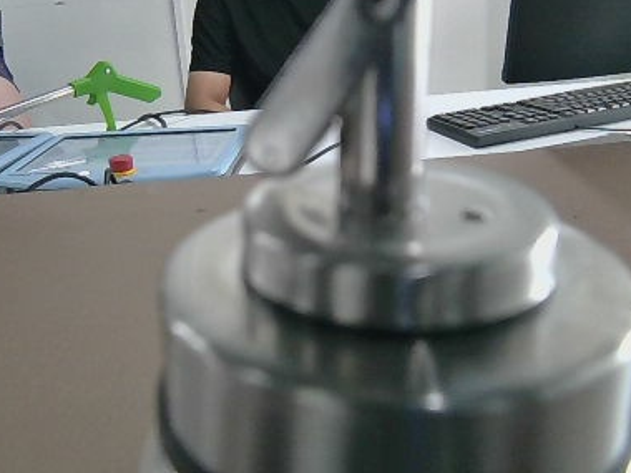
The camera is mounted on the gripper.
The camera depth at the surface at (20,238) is 56.1 centimeters.
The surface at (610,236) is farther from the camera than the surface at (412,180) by 33.0 centimeters.
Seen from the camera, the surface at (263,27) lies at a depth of 160.8 centimeters.
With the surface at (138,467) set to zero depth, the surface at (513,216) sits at -13.9 centimeters.
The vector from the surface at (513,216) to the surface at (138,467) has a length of 20.7 centimeters.
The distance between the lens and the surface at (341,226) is 16.5 centimeters.
